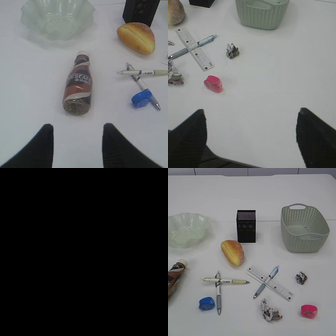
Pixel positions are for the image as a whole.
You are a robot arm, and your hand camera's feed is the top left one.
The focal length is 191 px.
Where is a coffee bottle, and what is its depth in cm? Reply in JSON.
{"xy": [78, 84], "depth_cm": 38.6}
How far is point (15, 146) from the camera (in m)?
0.36
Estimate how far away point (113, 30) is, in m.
0.60
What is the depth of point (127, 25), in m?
0.52
